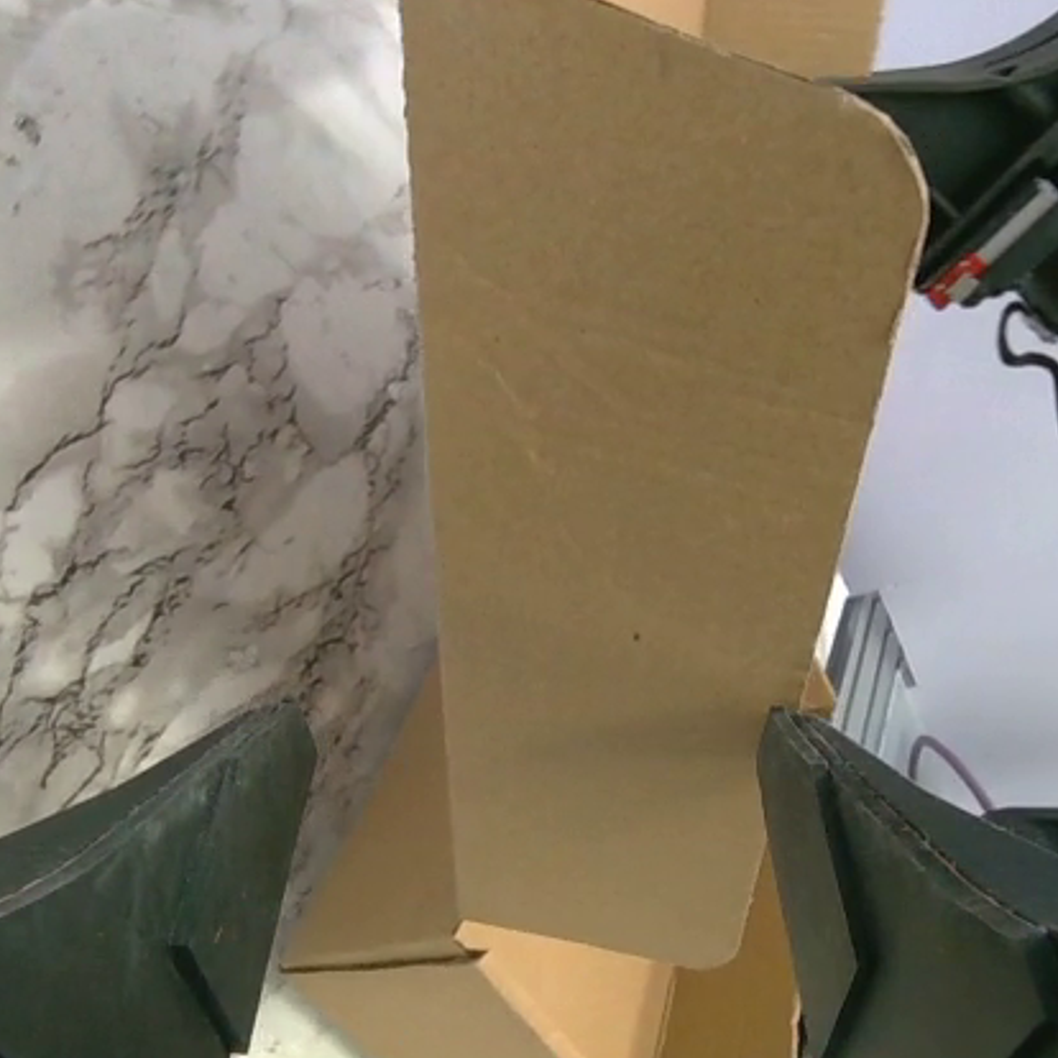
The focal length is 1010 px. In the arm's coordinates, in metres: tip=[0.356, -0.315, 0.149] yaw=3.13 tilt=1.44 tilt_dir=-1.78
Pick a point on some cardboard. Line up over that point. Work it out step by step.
Cardboard: pixel (665, 231)
Spot straight below the gripper: (499, 742)
Error right in the picture ≈ -0.043 m (as if seen from straight overhead; perspective puts the point's pixel right of the landing spot)
Error up in the picture ≈ 0.034 m
Picture right, in the arm's axes = (cos(yaw), sin(yaw)) = (cos(3.13), sin(3.13)) = (-1.000, 0.012)
Picture up, in the arm's axes = (-sin(yaw), cos(yaw)) = (-0.012, -1.000)
Move = error right · picture right + error up · picture up = -0.043 · (-1.000, 0.012) + 0.034 · (-0.012, -1.000) = (0.043, -0.035) m
Target = tip + move = (0.356, -0.315) + (0.043, -0.035) = (0.399, -0.350) m
Length of the move = √(0.043² + (-0.035)²) = 0.055 m
Already lined up (within 0.02 m)? 0.055 ≥ 0.02, so no
